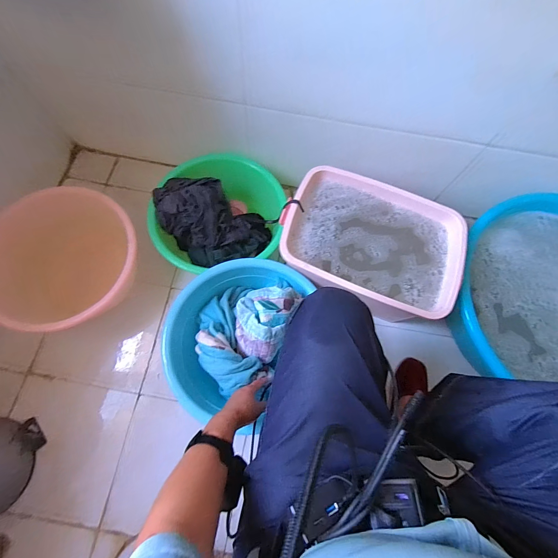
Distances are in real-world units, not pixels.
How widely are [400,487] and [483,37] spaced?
77.8 centimetres

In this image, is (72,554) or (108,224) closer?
(72,554)

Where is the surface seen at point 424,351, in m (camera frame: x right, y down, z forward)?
(0.407, 0.204, 0.834)

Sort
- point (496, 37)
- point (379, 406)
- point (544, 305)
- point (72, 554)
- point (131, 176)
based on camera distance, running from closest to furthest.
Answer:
point (379, 406) < point (496, 37) < point (72, 554) < point (544, 305) < point (131, 176)

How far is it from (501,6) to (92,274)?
1289 mm

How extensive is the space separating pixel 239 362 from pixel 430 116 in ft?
2.448

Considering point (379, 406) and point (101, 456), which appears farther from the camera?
point (101, 456)

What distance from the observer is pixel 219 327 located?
0.702m

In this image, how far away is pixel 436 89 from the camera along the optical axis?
685mm

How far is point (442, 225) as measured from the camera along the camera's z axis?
2.473 ft

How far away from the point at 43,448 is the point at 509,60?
1.314 metres

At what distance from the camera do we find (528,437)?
43.4 cm

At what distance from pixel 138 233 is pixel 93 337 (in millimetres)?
385

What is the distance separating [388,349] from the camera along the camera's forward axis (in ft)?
2.791

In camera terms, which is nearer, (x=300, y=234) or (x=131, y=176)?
(x=300, y=234)

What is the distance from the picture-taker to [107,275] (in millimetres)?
1124

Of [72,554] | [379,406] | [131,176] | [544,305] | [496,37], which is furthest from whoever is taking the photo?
[131,176]

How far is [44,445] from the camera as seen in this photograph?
71.8cm

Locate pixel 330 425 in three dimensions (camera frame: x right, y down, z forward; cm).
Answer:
(6.7, 19.1, 38.7)

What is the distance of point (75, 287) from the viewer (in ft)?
3.373

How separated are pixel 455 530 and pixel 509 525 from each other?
6.29 inches

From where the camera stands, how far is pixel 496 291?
0.782m

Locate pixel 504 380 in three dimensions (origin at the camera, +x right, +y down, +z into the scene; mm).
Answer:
(454, 205, 598)
